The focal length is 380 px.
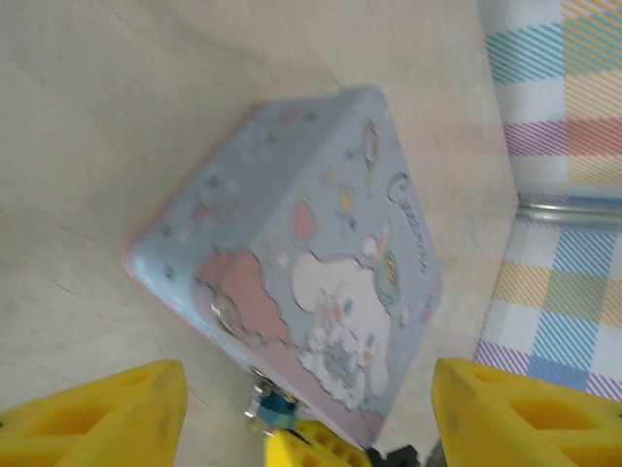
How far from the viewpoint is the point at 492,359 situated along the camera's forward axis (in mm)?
724

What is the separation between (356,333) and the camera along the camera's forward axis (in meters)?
0.195

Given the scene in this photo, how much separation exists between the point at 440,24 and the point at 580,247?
58.6 cm

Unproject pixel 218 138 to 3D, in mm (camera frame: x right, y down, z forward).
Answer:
(-46, -51, 203)

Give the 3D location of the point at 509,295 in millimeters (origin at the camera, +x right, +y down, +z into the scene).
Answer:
(412, 122, 763)

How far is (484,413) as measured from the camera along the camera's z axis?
68 mm

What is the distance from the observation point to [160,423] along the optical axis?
0.079 meters

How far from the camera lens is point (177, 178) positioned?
0.617 feet

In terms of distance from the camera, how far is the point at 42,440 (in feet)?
0.191

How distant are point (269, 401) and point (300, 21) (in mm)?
230

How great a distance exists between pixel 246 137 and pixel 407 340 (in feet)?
0.524

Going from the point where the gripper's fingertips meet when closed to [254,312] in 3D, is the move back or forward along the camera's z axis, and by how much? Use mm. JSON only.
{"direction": "forward", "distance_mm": 43}

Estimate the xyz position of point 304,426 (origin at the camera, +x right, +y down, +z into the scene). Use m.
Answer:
(0.000, 0.120, 0.237)

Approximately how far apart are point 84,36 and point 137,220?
0.077m

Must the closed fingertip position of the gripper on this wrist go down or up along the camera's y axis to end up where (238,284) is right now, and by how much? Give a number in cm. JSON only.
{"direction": "up", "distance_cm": 1.8}

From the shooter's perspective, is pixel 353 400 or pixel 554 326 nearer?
pixel 353 400

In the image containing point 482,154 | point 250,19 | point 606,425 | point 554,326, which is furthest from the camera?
point 554,326

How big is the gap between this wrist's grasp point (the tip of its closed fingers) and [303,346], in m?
0.070

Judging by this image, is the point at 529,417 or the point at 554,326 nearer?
the point at 529,417

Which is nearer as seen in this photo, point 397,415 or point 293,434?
point 293,434

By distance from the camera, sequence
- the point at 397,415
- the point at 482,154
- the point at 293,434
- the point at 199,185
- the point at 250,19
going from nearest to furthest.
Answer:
the point at 199,185, the point at 250,19, the point at 293,434, the point at 397,415, the point at 482,154

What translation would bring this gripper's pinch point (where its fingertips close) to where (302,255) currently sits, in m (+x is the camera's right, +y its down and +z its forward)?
(-0.002, -0.027, 0.059)

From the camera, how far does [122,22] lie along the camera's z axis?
15.8 centimetres

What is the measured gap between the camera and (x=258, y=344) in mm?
139

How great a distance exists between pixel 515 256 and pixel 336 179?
0.765 metres

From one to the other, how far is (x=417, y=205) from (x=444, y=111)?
0.246 m

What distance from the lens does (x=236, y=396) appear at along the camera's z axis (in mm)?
241
